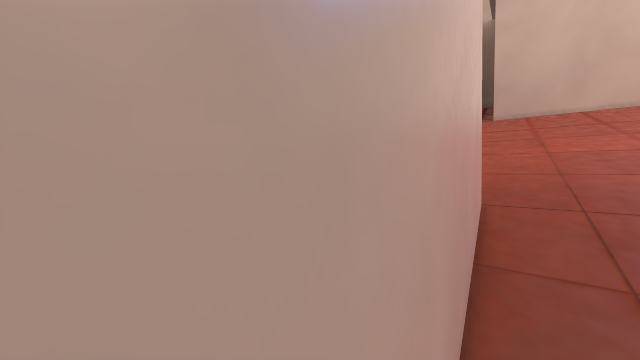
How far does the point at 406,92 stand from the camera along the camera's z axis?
141 millimetres

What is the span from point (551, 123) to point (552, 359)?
212.8 centimetres

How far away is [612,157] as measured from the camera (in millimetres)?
1036

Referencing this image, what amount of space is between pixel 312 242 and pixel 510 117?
2.918 m

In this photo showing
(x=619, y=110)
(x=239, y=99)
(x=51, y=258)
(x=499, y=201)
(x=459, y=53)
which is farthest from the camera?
(x=619, y=110)

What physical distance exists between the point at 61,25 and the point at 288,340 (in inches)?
2.91

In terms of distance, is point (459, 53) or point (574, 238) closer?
point (459, 53)

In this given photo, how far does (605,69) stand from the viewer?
1.873m

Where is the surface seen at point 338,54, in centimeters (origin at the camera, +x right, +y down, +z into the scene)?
(0.6, -4.2, 8.1)

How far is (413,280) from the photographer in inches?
6.34

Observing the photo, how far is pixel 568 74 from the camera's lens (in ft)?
6.528

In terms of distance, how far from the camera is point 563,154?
1174 millimetres

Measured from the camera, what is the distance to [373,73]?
0.339 feet

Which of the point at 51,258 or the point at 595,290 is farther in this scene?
the point at 595,290

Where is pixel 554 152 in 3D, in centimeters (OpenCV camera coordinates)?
(118.0, -13.8, 122.2)

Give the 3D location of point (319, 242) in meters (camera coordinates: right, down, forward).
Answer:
(0.000, 0.019, 0.074)

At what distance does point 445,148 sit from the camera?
24.9 cm

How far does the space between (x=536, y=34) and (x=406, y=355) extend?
2.872 metres

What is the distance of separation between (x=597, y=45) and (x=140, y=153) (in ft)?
9.824

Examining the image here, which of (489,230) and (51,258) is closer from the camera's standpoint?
(51,258)

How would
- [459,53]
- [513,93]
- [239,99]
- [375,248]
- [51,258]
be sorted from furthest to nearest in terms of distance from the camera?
1. [513,93]
2. [459,53]
3. [375,248]
4. [239,99]
5. [51,258]

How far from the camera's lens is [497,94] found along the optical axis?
2.286 meters

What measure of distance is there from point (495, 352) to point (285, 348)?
19.71 inches
